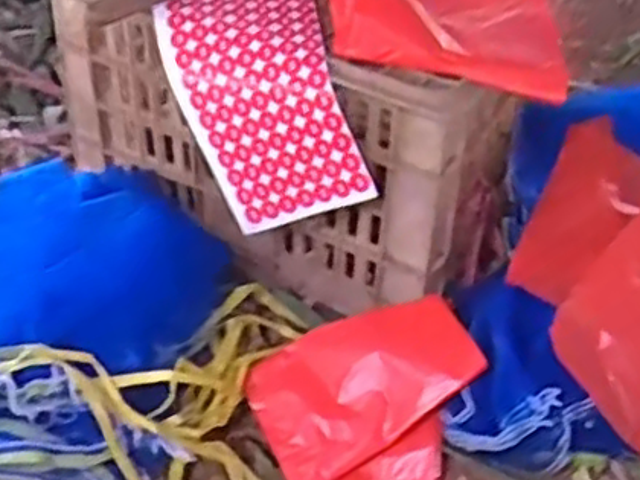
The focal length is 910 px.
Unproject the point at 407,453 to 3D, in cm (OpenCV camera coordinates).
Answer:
(8.4, 20.4, 86.7)

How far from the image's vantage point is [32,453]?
0.796 metres

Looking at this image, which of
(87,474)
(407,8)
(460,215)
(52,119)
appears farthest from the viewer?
(52,119)

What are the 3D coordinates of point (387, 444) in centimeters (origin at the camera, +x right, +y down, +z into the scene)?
(6.5, 19.5, 86.9)

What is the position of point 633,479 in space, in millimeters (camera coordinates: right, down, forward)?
(301, 230, 861)

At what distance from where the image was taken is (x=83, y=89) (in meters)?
1.048

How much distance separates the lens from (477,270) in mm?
1082

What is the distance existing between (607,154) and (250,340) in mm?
422

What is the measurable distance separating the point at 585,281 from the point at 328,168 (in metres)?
0.266

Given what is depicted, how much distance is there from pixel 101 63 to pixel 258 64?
0.736 feet

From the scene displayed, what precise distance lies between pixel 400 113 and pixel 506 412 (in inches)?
11.53

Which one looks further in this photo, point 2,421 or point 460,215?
point 460,215

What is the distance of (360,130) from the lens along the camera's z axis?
88.7 cm

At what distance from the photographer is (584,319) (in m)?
0.825

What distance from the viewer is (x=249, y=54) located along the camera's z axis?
0.883 meters

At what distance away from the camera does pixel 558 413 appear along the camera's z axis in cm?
81.0

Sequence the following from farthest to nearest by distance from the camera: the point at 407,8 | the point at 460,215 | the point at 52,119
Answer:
1. the point at 52,119
2. the point at 460,215
3. the point at 407,8

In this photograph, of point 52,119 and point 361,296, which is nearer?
point 361,296

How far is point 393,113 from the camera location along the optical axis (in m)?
0.850

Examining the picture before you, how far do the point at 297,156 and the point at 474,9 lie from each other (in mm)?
238

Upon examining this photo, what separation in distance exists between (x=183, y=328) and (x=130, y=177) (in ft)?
0.742

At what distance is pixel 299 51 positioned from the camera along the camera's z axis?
87.0cm
